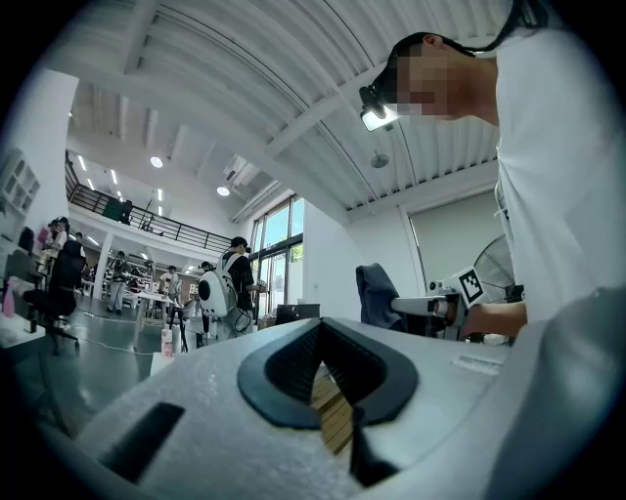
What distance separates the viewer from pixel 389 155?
5.512 feet

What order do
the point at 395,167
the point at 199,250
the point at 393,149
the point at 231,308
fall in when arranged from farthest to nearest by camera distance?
the point at 199,250 → the point at 395,167 → the point at 393,149 → the point at 231,308

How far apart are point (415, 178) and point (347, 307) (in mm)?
2532

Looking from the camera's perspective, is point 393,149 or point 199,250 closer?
point 393,149

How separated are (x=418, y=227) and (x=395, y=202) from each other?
1.934 ft

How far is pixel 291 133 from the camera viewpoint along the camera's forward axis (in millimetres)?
1289

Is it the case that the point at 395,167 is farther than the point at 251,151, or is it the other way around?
the point at 395,167

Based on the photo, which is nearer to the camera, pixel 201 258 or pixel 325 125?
pixel 325 125

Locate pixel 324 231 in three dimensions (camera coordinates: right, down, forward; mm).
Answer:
(185, -369, 3384)

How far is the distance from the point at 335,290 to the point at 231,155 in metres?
5.789

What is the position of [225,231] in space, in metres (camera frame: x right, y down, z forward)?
(-4.299, -0.756, 6.329)

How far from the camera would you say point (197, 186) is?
5296 millimetres

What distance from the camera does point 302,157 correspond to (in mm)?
1734

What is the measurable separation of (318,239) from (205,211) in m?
5.660

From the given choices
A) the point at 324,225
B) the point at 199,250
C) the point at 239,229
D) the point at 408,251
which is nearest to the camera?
the point at 408,251

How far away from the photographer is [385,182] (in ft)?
7.138

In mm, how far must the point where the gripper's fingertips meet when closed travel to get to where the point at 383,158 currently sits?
1744

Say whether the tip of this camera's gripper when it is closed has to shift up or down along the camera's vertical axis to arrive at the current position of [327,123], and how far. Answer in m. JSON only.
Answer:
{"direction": "up", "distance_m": 1.398}

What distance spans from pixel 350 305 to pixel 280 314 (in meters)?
1.262

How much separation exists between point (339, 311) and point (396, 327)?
106.95 inches

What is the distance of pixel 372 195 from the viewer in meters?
2.467

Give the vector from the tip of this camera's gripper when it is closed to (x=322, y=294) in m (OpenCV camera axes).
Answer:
(0.119, 0.930, 2.902)

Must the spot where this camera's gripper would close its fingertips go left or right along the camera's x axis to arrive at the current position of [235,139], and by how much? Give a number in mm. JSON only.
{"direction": "left", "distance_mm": 857}

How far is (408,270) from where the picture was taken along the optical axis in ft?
6.913

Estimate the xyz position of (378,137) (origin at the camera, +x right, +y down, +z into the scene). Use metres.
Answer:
(0.735, -1.322, 1.437)

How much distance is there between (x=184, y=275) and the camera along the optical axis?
5.708 m

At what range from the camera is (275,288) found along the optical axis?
433.0cm
